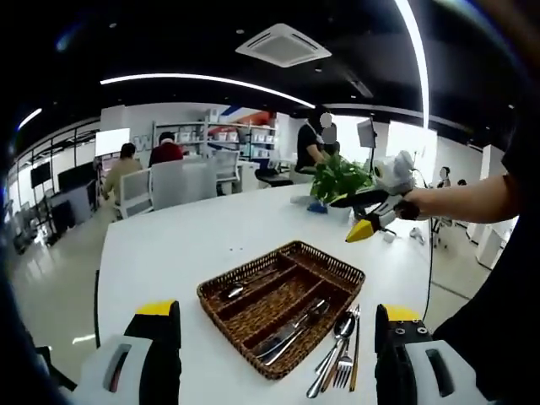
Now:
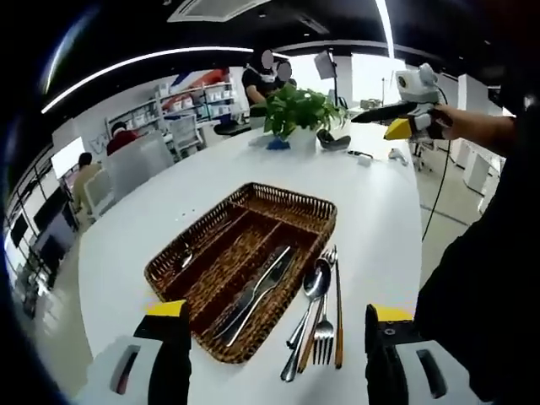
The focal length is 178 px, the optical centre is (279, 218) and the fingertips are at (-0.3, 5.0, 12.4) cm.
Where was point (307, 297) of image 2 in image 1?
[335, 338]
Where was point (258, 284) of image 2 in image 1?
[298, 323]
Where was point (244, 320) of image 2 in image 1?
[283, 347]
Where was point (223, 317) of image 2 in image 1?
[265, 343]
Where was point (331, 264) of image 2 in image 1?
[355, 317]
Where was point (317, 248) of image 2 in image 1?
[348, 303]
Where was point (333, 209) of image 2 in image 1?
[362, 276]
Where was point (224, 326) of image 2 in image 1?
[266, 349]
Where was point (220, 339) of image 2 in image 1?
[261, 358]
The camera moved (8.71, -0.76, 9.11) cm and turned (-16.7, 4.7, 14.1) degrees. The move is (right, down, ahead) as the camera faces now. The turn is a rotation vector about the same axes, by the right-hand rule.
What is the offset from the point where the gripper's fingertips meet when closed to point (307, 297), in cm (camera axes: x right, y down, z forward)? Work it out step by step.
In image 1: (335, 338)
Lens distortion: too large to triangulate
Depth: about 26.8 cm
Right of the camera: about 4.6 cm
Down from the camera: about 12.9 cm
Offset = (right, down, depth) - fingertips = (4.6, 12.9, 26.8) - (-0.3, 5.0, 12.4) = (4.9, 7.9, 14.4) cm
Would the fingertips close on that exact spot? no
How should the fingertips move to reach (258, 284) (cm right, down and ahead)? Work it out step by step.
In image 1: (298, 323)
Lens distortion: too large to triangulate
Depth: about 28.5 cm
Right of the camera: about -3.6 cm
Down from the camera: about 11.2 cm
Offset = (right, down, depth) - fingertips = (-3.6, 11.2, 28.5) - (-0.3, 5.0, 12.4) = (-3.3, 6.2, 16.1) cm
Would the fingertips close on that exact spot? no
